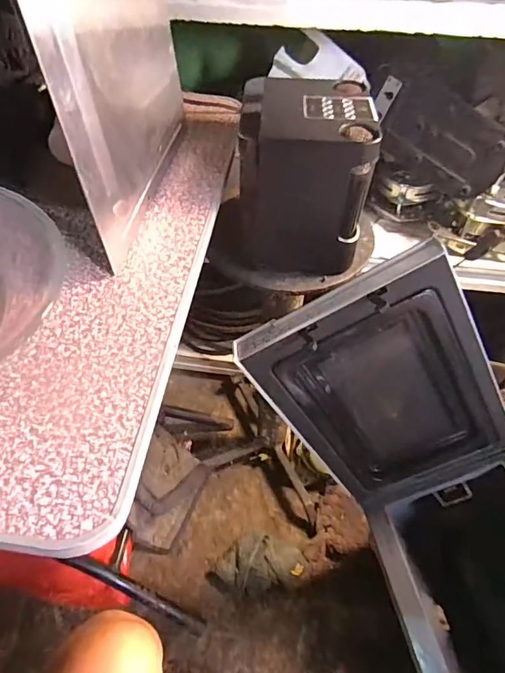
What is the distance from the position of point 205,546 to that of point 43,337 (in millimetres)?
688

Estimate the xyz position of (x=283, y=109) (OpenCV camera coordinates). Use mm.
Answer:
(31, -230, 479)

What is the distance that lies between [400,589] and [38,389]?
557mm

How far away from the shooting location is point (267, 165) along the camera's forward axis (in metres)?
0.464

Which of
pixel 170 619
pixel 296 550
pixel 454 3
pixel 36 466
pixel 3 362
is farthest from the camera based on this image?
pixel 296 550

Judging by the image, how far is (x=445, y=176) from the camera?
744mm

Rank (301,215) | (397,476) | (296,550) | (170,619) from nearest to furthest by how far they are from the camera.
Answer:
(301,215), (397,476), (170,619), (296,550)

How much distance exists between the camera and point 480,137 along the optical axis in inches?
27.09

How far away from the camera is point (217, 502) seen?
944mm

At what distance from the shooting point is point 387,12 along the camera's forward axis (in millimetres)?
572

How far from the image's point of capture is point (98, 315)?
36.2cm

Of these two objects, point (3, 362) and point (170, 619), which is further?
point (170, 619)

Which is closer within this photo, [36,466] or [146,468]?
[36,466]

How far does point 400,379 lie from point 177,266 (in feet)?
1.981

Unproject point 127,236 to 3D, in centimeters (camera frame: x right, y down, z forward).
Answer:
(-11.3, -9.0, 42.1)

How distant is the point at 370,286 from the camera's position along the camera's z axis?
1.519 ft

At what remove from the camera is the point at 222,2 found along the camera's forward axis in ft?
1.874

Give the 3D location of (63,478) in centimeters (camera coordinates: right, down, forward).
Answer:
(-11.3, 8.5, 27.5)

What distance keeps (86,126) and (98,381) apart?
17.7 cm

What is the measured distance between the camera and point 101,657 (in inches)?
15.92

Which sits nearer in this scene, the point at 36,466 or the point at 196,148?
the point at 36,466

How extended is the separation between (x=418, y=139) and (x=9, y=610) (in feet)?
3.404

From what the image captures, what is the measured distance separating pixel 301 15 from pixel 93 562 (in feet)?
2.705
